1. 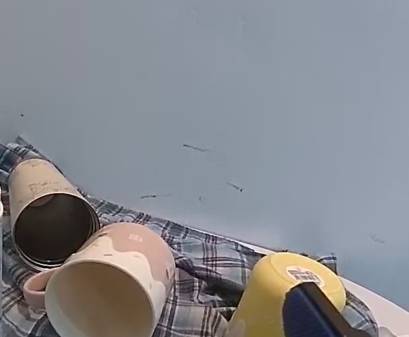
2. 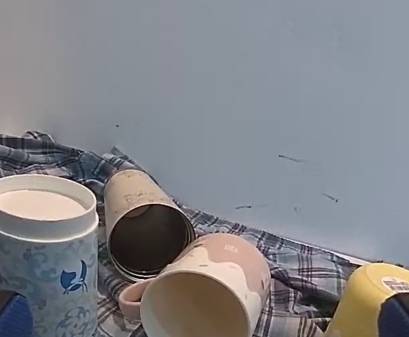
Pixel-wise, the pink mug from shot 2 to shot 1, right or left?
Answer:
Left.
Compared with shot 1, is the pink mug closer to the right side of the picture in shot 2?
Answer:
Yes.
